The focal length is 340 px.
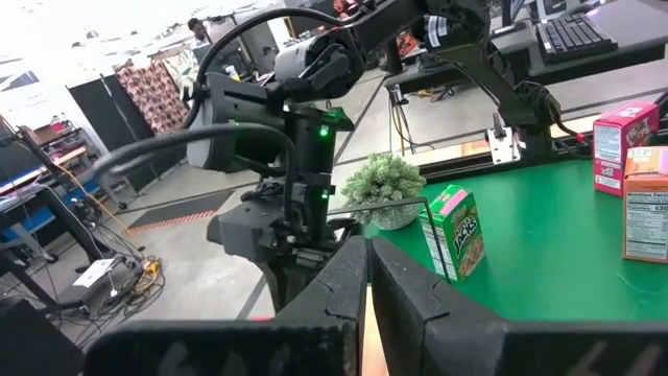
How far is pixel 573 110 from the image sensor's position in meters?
2.613

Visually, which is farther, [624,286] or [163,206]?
[163,206]

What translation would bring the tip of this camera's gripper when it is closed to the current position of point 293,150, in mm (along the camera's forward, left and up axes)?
(178, 47, 53)

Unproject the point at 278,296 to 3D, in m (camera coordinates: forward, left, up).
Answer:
(0.333, 0.058, -0.103)

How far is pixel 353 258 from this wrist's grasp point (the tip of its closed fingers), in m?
0.024

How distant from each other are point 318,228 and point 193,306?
2198 mm

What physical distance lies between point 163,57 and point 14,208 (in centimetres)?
373.2

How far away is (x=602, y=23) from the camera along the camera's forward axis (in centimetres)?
104.4

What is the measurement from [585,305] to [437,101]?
3680mm

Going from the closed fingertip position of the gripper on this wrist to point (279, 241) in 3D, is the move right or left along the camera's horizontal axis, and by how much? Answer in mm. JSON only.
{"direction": "left", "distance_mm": 56}

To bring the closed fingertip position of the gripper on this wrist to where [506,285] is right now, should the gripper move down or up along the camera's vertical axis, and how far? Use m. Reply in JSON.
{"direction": "down", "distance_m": 0.108}

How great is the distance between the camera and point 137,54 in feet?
16.735

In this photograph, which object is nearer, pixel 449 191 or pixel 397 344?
pixel 397 344

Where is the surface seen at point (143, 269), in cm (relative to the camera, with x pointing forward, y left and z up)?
(284.6, 164.1, -66.7)

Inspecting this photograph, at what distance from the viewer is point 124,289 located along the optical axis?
8.754 feet

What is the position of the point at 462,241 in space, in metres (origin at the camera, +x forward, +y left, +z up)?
(0.464, -0.173, -0.069)

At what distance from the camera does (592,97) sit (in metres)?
2.654

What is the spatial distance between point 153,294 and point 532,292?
2.714m

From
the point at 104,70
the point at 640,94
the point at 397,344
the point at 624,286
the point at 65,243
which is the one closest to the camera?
the point at 397,344

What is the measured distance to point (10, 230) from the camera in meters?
3.526

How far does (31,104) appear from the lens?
429.4 cm

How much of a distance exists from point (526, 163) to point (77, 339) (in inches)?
117.14

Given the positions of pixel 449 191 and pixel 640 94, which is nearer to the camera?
pixel 449 191

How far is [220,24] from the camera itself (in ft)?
16.663

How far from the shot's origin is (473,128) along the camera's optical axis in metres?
2.920

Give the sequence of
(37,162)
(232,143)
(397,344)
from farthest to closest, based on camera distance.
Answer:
(37,162) > (232,143) > (397,344)

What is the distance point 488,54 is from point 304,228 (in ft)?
1.257
